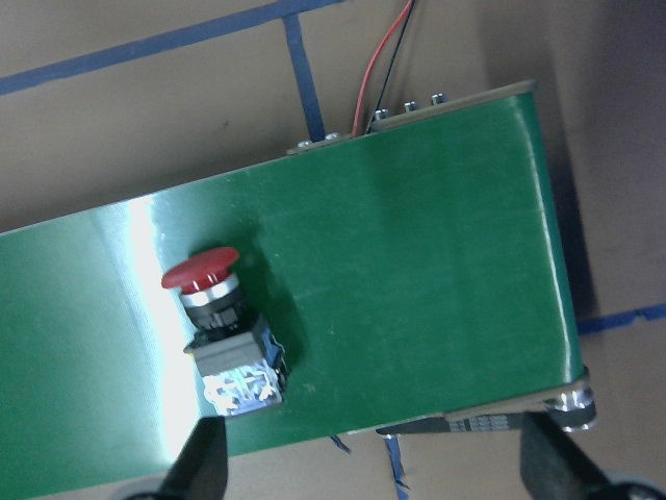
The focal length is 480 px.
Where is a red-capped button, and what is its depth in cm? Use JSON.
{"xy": [204, 270], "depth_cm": 23.0}
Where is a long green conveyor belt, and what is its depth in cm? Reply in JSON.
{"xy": [401, 265], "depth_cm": 24.8}
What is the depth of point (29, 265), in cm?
25.5
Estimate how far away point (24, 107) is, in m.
0.31
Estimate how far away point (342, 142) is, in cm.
23.7
